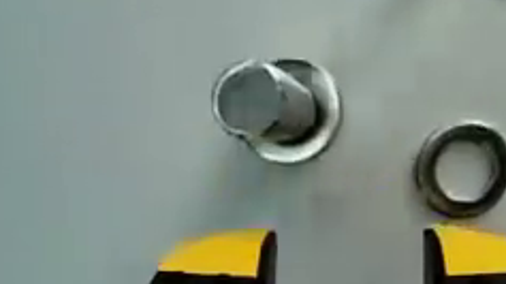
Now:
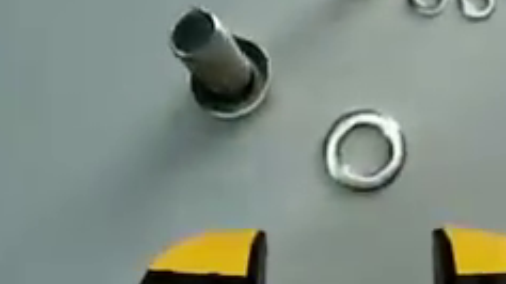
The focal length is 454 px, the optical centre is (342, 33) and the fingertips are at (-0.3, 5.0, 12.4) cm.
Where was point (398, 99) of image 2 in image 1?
[494, 97]
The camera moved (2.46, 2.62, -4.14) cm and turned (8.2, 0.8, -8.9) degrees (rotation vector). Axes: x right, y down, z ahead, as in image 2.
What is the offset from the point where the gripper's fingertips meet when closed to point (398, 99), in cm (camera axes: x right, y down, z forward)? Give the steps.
Same point in image 1: (494, 97)
Lens distortion: small
Without the rotation = (494, 97) rotated by (-8.2, -0.8, 8.9) degrees = (475, 188)
Parallax in y = 188 - 99 = 89 px
Pixels from centre = 188 - 33 = 155 px
Depth = (focal length * move down - pixels from centre * move ahead) / parallax = (454 * 2.62 - 155 * (-4.14)) / 89 = (1189.48 - (-641.7)) / 89 = 1831.18 / 89 = 20.6 cm
Right of the camera = (x - centre x) * depth / focal length = (398 - 342) * 20.6 / 454 = 2.5 cm
Down from the camera = (y - centre y) * depth / focal length = (99 - 33) * 20.6 / 454 = 3.0 cm
Offset = (right, down, depth) - fingertips = (2.5, 3.0, 20.6) - (-0.3, 5.0, 12.4) = (2.8, -2.0, 8.2) cm
Would closing now pinch that exact spot? no
